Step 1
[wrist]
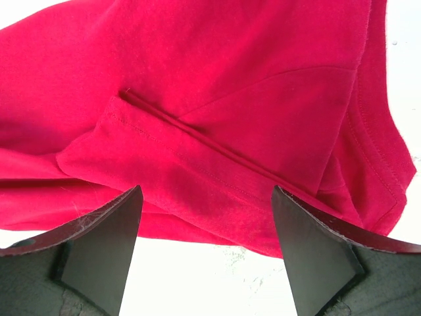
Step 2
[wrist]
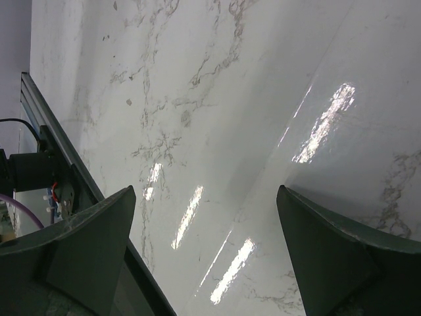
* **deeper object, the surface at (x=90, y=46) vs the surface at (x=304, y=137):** the surface at (x=90, y=46)
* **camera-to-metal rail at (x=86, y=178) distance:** 378 millimeters
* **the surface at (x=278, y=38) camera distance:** 146 millimeters
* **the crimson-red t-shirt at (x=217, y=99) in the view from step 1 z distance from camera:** 170 millimeters
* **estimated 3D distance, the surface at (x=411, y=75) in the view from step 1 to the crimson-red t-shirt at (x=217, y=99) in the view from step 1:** 112 millimeters
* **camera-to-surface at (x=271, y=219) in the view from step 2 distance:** 160 millimeters
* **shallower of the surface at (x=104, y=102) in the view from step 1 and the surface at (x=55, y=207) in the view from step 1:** the surface at (x=104, y=102) in the view from step 1
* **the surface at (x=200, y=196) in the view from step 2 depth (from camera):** 204 millimeters
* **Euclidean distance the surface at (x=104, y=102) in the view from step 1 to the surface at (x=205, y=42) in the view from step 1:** 84 millimeters
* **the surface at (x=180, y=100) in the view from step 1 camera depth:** 176 millimeters
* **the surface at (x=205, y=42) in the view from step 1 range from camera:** 159 millimeters
